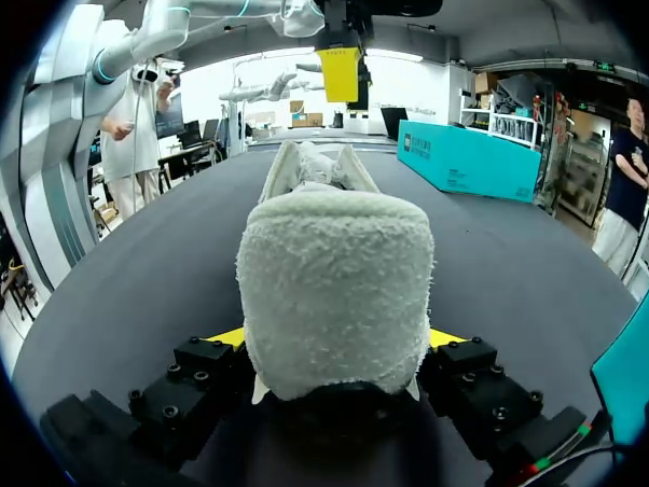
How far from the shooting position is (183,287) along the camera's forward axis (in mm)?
184

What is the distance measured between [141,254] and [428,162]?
58.2 cm

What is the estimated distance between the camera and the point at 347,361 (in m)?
0.060

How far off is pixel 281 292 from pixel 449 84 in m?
5.285

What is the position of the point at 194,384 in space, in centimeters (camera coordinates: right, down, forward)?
(-4.5, 4.7, 5.7)

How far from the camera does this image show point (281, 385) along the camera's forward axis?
2.51 inches

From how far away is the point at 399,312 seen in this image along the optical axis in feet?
0.201

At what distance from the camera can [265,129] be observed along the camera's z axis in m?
3.841

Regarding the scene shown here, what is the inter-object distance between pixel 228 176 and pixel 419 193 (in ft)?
1.546

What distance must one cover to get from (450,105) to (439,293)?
16.611 ft

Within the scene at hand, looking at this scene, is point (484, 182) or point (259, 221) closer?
point (259, 221)

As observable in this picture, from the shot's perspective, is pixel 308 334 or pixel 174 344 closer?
pixel 308 334

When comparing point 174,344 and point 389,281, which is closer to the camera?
point 389,281

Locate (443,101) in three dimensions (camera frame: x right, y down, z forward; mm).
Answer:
(2384, -2919, 3494)

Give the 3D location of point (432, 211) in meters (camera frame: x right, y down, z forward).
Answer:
(0.170, -0.051, 0.326)

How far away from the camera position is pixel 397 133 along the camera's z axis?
4.476ft

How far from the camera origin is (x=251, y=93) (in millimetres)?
1540

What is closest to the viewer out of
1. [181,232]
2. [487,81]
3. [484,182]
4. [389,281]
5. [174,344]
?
[389,281]

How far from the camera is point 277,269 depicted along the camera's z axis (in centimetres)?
6.1

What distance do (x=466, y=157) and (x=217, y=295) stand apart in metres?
0.486

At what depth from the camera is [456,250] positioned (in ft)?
0.760

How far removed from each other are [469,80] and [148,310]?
5667 millimetres

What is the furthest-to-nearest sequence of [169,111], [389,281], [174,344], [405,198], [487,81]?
[487,81] → [169,111] → [405,198] → [174,344] → [389,281]
